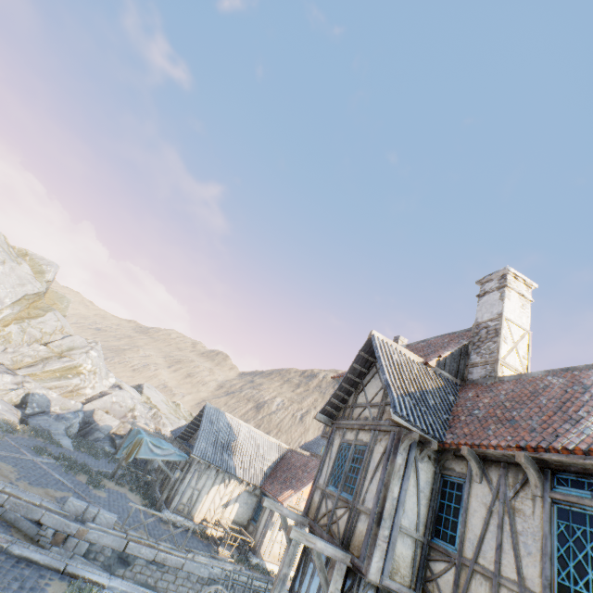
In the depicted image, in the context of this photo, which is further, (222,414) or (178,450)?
(222,414)

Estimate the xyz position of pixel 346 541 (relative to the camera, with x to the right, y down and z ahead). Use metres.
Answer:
(1.17, 5.70, 6.90)

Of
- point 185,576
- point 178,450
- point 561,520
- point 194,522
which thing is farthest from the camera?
point 178,450

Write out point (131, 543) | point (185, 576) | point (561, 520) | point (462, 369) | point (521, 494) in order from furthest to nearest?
point (185, 576) > point (131, 543) > point (462, 369) > point (521, 494) > point (561, 520)

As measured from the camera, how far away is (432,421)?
7.43m

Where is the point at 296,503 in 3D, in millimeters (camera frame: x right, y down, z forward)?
(29, 12834, 18375)

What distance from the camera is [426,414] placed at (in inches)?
295

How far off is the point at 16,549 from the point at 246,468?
1299cm

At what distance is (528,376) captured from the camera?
28.0 ft

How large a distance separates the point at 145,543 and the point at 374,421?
39.2ft

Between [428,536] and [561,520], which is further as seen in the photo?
[428,536]

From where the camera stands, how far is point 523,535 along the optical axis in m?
4.97

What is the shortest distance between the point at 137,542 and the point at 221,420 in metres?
8.86

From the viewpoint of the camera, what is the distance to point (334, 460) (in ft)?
30.6

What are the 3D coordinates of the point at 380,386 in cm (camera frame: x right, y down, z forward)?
(263, 283, 929)

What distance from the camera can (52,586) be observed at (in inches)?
316

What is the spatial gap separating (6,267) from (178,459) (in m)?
24.8

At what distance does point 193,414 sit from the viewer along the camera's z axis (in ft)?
143

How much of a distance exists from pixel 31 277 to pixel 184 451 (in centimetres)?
2421

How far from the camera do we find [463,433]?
6.81 m

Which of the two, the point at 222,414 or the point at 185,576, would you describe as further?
the point at 222,414

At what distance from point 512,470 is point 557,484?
784 mm

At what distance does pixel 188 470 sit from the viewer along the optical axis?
18188 millimetres
